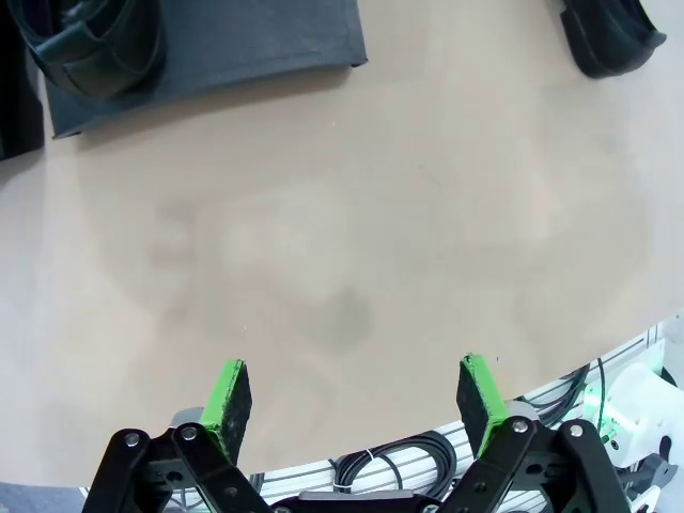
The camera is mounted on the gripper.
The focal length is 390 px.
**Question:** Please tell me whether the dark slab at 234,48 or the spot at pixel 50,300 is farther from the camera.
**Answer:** the spot at pixel 50,300

